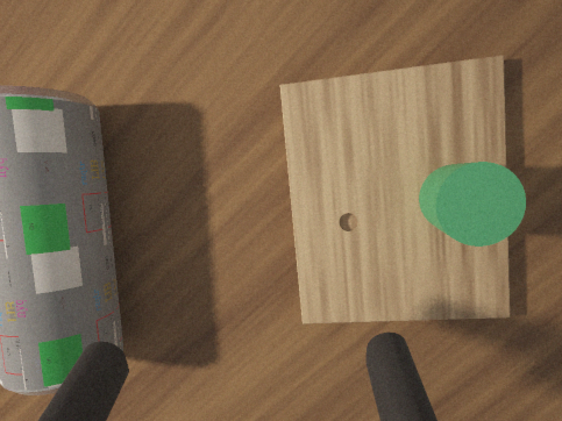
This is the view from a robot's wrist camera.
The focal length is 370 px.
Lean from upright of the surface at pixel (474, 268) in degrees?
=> 90 degrees.
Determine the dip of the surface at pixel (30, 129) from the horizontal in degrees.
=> 38 degrees.
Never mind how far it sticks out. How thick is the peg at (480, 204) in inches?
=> 1.2 inches.
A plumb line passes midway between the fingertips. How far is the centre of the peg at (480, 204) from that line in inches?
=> 3.4 inches.
